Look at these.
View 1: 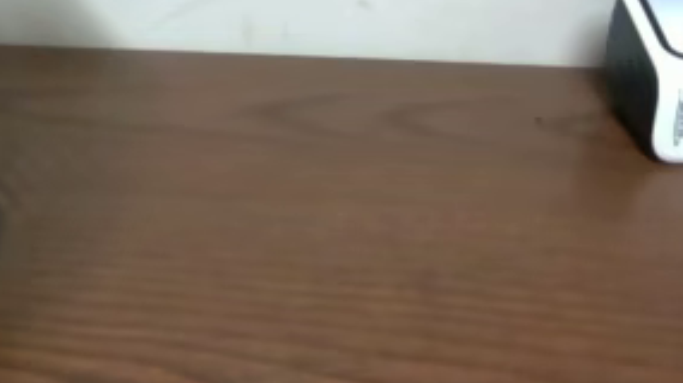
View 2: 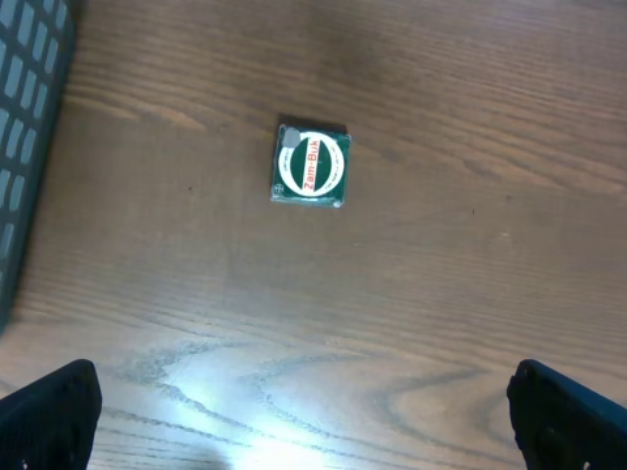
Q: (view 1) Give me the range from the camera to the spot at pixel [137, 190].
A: 445mm.
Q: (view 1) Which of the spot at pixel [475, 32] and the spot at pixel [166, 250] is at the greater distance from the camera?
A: The spot at pixel [475, 32].
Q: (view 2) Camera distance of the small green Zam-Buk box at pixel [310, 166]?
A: 363mm.
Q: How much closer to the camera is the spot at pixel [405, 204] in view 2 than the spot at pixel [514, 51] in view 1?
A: 224mm.
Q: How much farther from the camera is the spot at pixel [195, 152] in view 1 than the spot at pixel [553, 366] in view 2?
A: 80mm.
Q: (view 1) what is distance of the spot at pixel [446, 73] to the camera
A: 600mm.
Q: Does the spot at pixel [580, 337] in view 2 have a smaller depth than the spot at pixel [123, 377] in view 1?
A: No.
